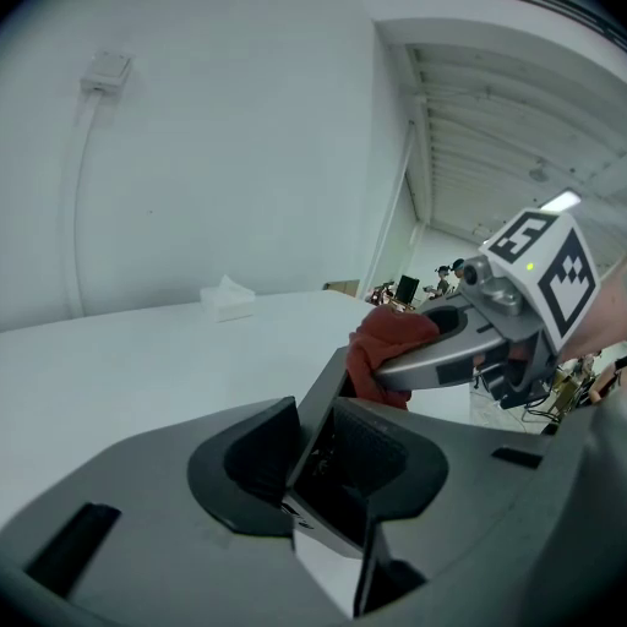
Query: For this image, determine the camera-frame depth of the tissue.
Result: The depth is 37.0 cm.
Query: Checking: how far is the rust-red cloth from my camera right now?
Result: It's 14.6 cm away.
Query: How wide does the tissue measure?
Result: Looks like 11.3 cm.
